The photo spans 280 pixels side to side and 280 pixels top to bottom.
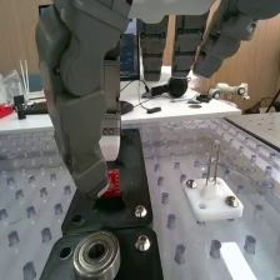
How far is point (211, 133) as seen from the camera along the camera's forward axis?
0.955 ft

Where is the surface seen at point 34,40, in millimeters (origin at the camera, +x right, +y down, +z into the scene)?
(-1558, -1080, 2461)

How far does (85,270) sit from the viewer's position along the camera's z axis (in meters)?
0.08

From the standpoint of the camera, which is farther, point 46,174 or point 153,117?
point 153,117

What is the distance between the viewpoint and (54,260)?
0.332ft

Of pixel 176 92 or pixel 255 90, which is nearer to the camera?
pixel 176 92

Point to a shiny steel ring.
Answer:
(97,252)

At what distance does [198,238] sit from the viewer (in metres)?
0.12

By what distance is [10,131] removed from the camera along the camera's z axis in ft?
2.01

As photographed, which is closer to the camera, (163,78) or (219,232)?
(219,232)

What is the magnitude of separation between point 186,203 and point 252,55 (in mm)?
3077

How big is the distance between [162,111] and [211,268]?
625mm

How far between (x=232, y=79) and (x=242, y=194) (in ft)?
9.32

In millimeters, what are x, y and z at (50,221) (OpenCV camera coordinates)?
(-75, 51, 141)

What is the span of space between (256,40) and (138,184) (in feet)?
10.24

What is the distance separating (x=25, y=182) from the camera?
0.625 feet

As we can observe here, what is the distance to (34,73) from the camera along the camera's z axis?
254.3cm

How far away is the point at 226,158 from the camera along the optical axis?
0.22 metres

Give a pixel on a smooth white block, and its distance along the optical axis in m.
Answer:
(215, 208), 0.134 m
